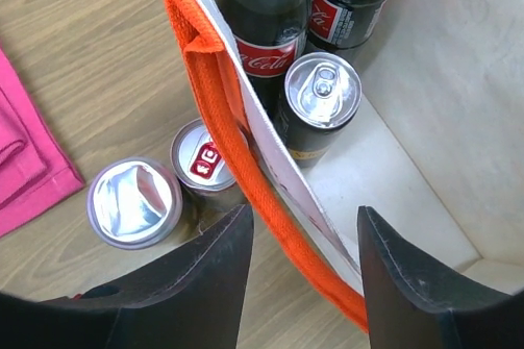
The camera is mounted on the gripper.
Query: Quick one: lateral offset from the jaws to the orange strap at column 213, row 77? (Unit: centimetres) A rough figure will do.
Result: Estimate: 4cm left.
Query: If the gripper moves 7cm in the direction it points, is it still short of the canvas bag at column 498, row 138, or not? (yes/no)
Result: Yes
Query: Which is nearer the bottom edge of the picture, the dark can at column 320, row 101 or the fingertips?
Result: The fingertips are closer to the bottom edge than the dark can at column 320, row 101.
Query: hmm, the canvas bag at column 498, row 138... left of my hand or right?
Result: I'd say right.
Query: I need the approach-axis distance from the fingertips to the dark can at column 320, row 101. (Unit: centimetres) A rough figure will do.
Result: Approximately 13cm.
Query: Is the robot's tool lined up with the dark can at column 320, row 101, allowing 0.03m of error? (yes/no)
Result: No
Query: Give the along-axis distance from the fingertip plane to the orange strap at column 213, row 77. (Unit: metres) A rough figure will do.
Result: Roughly 0.06m ahead of the tips.
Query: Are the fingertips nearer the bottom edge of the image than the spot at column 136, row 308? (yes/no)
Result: No.
